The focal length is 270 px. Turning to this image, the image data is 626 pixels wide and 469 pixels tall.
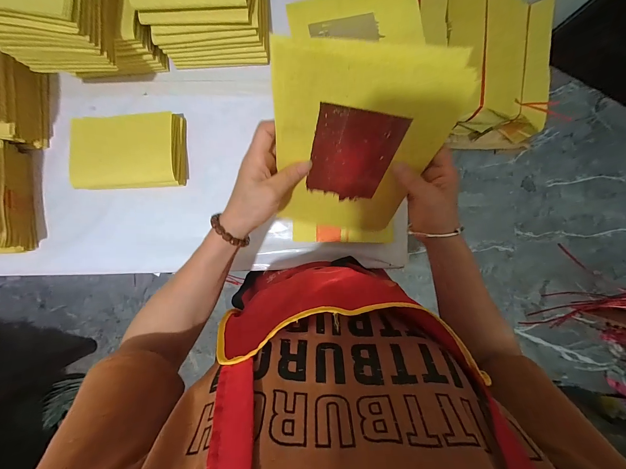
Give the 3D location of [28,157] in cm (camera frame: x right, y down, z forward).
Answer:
(-48.1, -13.0, 46.0)

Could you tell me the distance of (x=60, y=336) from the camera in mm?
1416

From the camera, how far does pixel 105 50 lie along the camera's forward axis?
358 millimetres

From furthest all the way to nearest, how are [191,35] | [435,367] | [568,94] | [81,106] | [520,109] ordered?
1. [568,94]
2. [520,109]
3. [81,106]
4. [191,35]
5. [435,367]

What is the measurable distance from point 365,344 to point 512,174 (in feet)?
5.22

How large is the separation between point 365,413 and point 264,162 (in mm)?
227

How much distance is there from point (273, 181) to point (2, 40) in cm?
38.4

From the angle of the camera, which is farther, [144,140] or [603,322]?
[603,322]

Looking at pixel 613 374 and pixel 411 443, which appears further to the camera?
pixel 613 374

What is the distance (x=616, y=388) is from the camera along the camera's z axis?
139.4 cm

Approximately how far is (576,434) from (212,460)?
26.3 cm

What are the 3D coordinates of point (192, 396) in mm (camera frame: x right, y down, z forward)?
(-89, 119, 200)

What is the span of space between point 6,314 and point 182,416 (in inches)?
76.67

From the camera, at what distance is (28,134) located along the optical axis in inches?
17.63

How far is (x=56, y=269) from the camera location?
0.48 metres

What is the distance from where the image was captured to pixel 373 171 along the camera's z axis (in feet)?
1.00

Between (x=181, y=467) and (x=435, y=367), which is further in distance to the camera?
(x=435, y=367)

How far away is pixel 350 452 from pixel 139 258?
18.94 inches

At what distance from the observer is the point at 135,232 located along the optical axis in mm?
488

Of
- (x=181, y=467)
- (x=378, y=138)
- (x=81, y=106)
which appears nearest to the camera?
(x=181, y=467)

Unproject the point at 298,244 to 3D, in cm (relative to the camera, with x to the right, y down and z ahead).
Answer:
(-2.5, 1.7, 46.7)

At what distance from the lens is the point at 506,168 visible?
140.3 centimetres

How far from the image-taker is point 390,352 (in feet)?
0.69
